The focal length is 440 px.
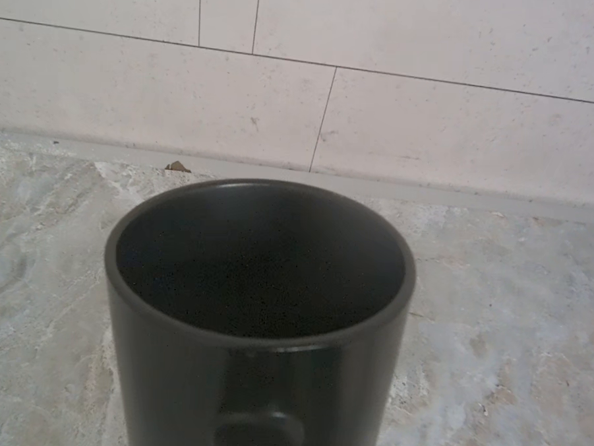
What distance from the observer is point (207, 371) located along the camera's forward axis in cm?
8.4

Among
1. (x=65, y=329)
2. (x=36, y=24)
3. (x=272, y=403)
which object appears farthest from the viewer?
(x=36, y=24)

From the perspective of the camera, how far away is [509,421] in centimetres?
25.2

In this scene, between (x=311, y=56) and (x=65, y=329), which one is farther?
(x=311, y=56)

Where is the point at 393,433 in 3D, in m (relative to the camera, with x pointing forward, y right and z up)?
(0.233, 0.048, -0.102)

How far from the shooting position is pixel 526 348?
0.29 metres

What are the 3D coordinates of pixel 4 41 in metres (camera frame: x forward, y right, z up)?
(0.295, -0.209, 0.120)

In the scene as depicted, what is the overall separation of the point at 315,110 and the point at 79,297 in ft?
0.69

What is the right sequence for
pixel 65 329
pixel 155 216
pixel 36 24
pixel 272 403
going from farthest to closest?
pixel 36 24 → pixel 65 329 → pixel 155 216 → pixel 272 403

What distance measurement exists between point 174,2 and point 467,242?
25.4 centimetres

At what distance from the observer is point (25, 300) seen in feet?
0.77

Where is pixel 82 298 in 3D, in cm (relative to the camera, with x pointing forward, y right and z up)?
(24.3, -12.6, -4.1)

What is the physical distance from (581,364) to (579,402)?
0.99 inches

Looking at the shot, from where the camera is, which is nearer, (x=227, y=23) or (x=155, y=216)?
(x=155, y=216)

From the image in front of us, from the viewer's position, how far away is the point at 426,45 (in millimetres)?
314

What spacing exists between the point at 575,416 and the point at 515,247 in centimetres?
11.5

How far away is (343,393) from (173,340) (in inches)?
1.46

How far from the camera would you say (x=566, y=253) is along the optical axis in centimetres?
34.7

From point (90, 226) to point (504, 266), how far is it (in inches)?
11.17

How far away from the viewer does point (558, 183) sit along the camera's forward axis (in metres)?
0.40

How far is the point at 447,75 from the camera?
33.0 centimetres

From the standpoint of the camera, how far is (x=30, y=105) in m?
0.33

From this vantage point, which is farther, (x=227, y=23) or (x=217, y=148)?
(x=217, y=148)
